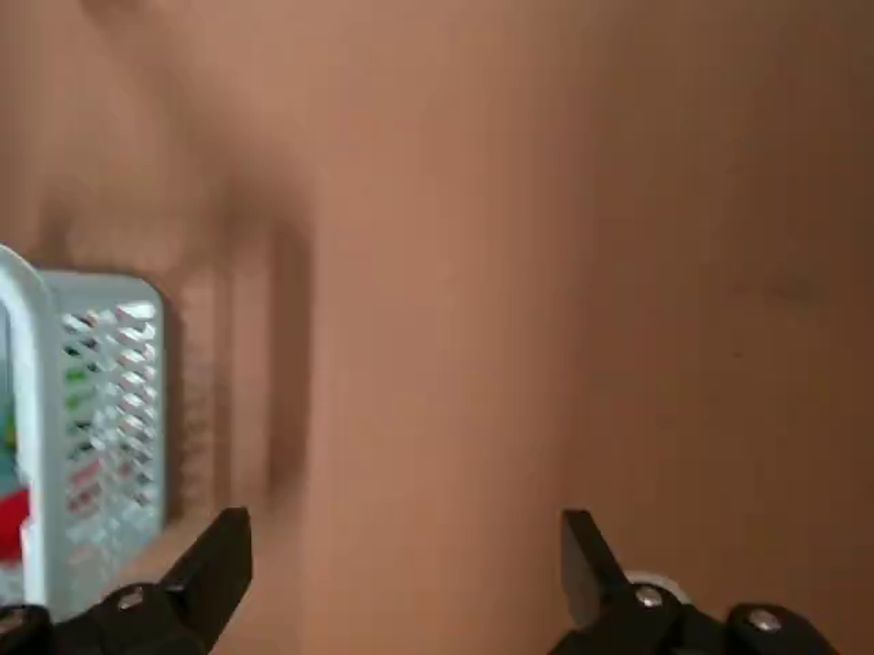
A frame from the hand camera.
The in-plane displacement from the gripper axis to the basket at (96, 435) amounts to 8.8 inches left and 1.6 inches down.
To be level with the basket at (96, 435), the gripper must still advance 7.6 inches.
